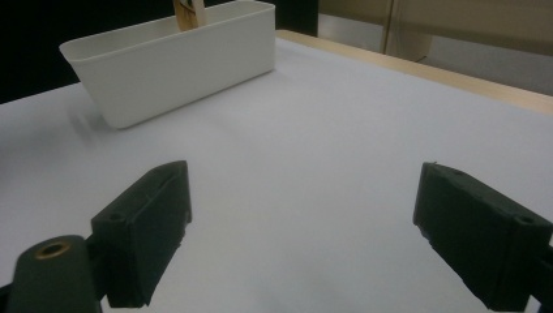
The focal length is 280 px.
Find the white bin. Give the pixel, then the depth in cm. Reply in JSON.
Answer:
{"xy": [176, 59], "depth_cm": 35.2}

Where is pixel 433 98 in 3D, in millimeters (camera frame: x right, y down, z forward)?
(203, -74, 362)

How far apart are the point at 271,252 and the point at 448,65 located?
2.252 m

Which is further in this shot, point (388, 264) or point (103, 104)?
point (103, 104)

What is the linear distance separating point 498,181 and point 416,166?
0.218 feet

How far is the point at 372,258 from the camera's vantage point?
20.2 cm

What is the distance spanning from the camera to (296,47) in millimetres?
536

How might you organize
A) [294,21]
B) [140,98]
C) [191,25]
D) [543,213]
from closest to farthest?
[543,213]
[140,98]
[191,25]
[294,21]

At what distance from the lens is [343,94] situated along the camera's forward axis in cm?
38.8

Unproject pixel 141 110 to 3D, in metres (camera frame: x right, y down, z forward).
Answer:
(-0.170, -0.058, 0.356)

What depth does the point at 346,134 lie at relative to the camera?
0.317 m

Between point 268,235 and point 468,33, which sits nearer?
point 268,235

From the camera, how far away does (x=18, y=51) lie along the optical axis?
0.516m

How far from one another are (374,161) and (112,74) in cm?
30.1

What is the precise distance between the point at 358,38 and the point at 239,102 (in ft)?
8.085

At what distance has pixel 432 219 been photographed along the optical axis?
0.090 meters

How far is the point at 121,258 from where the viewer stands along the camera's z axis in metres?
0.063

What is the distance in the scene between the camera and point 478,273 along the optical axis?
74 millimetres
